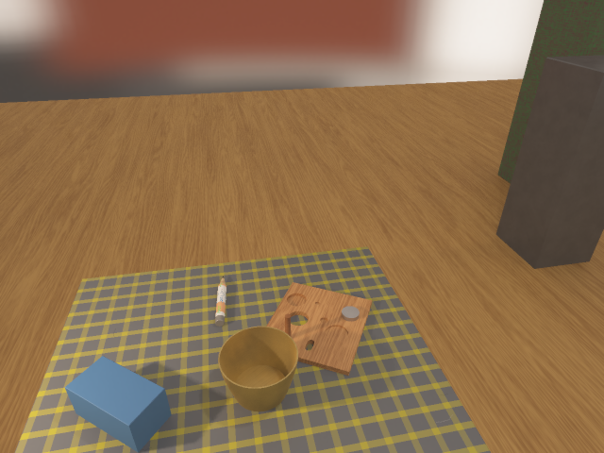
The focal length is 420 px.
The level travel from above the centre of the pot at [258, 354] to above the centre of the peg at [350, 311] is 19.1 cm.
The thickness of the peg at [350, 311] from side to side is 2.9 cm.
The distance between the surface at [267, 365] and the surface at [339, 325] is 13.3 cm.
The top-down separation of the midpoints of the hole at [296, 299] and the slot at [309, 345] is 10.5 cm.
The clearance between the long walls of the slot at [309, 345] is 1.1 cm.
